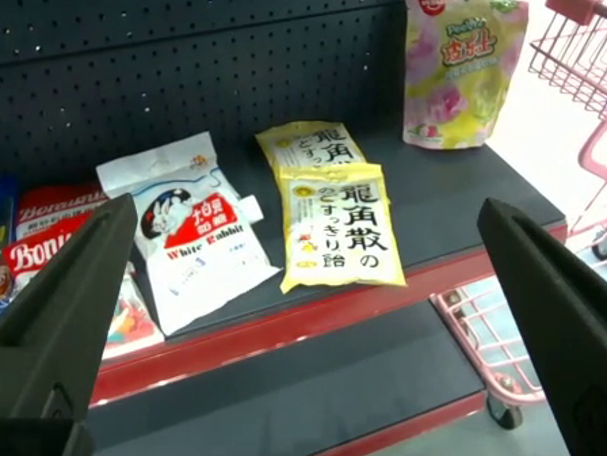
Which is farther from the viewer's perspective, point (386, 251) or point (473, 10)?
point (473, 10)

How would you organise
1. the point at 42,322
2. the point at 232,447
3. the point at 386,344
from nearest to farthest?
the point at 42,322 → the point at 232,447 → the point at 386,344

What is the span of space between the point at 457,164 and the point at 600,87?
180mm

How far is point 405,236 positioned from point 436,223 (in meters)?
0.050

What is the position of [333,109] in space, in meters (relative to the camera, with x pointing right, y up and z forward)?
(0.045, 0.178, 0.669)

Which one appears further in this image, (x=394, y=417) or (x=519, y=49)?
(x=394, y=417)

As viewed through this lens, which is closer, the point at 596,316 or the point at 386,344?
the point at 596,316

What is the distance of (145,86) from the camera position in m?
0.537

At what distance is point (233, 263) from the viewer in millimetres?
464

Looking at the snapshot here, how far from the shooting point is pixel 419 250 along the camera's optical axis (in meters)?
0.522

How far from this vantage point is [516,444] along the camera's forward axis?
2.885 feet

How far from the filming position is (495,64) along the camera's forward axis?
0.608 metres

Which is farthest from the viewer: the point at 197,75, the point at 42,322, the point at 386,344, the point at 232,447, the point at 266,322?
the point at 386,344

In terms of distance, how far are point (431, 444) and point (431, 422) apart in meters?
0.082

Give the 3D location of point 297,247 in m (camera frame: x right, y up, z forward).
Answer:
(-0.007, -0.022, 0.482)

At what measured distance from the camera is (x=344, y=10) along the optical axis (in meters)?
0.573

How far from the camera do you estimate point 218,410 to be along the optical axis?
760mm

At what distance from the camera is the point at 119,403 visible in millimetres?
753

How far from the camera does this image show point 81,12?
1.507 feet

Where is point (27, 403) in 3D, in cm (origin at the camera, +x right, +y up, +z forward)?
(-4.4, -2.8, 6.8)

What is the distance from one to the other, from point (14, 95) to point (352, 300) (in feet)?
1.466

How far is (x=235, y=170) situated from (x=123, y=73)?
0.180 meters
